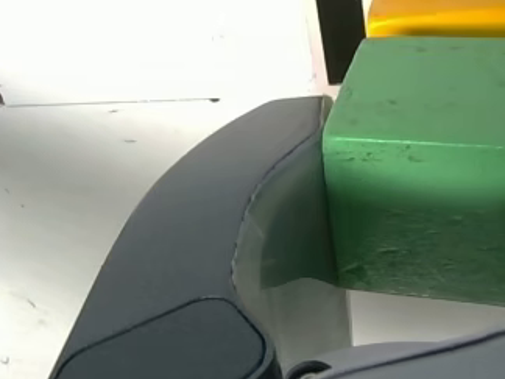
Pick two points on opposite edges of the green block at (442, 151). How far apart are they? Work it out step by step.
Physical size: about 5.3 cm
Opposite edges: (440, 297), (445, 38)
Size in pixels = sqrt((445 - 440)^2 + (297 - 38)^2) = 259 px
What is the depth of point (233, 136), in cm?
10.7
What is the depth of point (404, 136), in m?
0.102
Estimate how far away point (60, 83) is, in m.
0.279
